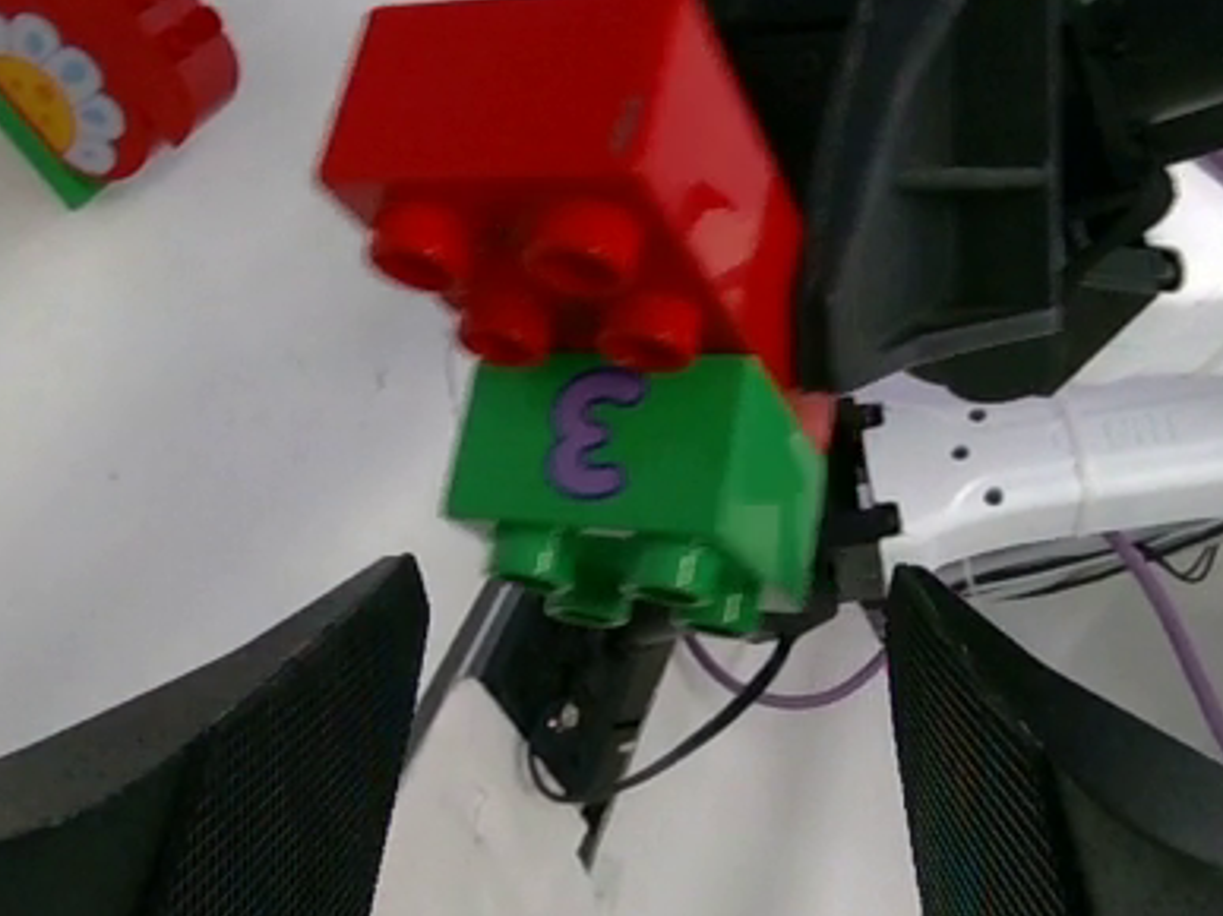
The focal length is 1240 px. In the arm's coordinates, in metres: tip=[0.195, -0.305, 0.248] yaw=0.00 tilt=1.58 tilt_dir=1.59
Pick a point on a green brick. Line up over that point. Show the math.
Green brick: pixel (620, 491)
Going straight down, the gripper lands: left of the picture
Gap right in the picture: about -0.026 m (measured in the arm's xy plane; from this camera angle, the point appears right of the landing spot)
Gap up in the picture: about -0.008 m
Picture right, in the arm's axes = (cos(yaw), sin(yaw)) = (cos(0.00), sin(0.00)) = (1.000, 0.000)
Picture up, in the arm's axes = (-sin(yaw), cos(yaw)) = (0.000, 1.000)
Move = gap right * picture right + gap up * picture up = -0.026 * (1.000, 0.000) + (-0.008) * (0.000, 1.000) = (-0.026, -0.008) m
Target = tip + move = (0.195, -0.305) + (-0.026, -0.008) = (0.169, -0.313) m
Length of the move = sqrt((-0.026)^2 + (-0.008)^2) = 0.027 m
Lined up already (within 0.02 m)? 0.027 >= 0.02, so no
